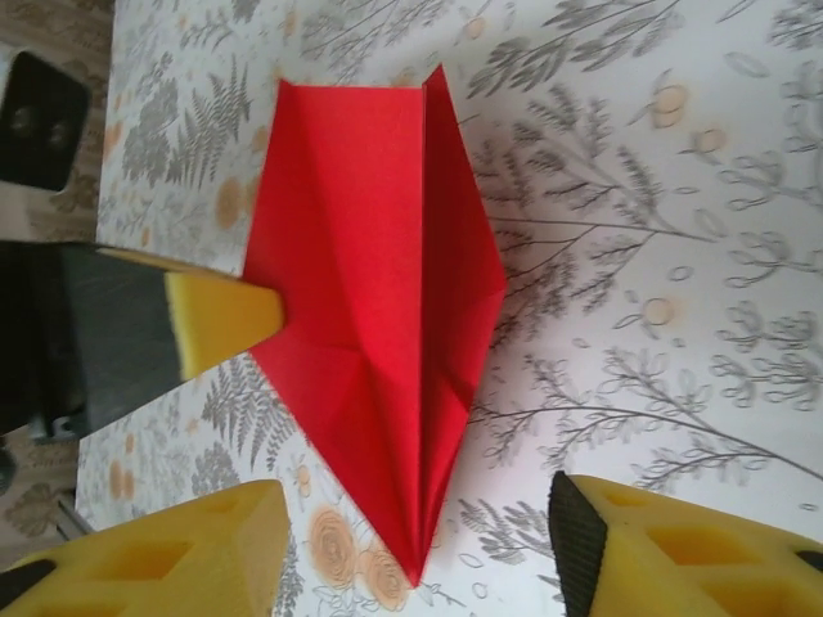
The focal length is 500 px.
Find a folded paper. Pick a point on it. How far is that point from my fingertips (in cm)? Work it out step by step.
Where the fingertips would meet: pixel (421, 499), depth ≈ 9.3 cm
Folded paper: pixel (379, 309), depth ≈ 16.9 cm
Forward = object depth − fingertip depth = 16.9 − 9.3 = 7.6 cm
Right of the fingertips ≈ -1.3 cm
Down from the fingertips ≈ -3.5 cm
Total distance = √(forward² + right² + down²) = √(7.6² + (-1.3)² + (-3.5)²) = 8.5 cm
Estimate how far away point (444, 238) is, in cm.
15.9
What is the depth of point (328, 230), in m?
0.173
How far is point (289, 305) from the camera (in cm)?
18.2
